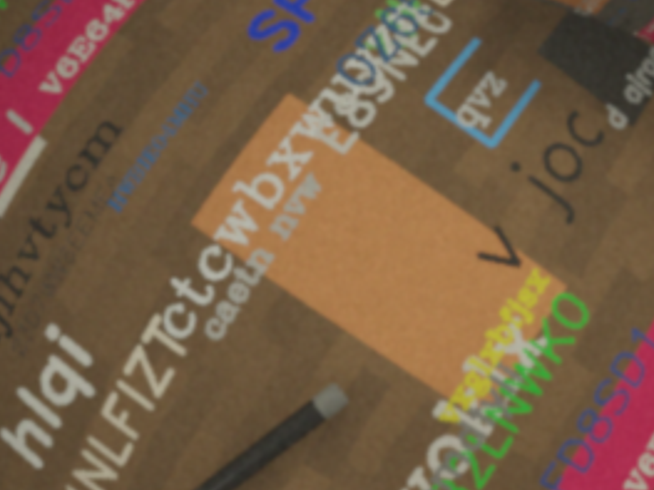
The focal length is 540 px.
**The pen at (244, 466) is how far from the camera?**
The camera is 18.1 centimetres from the pen at (244, 466).

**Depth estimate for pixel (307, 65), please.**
Maybe 21.1 centimetres.

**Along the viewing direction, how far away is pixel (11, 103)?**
About 21.5 centimetres from the camera.

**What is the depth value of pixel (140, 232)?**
About 20.4 centimetres from the camera.

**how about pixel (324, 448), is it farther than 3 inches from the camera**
yep

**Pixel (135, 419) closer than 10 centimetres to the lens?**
nope

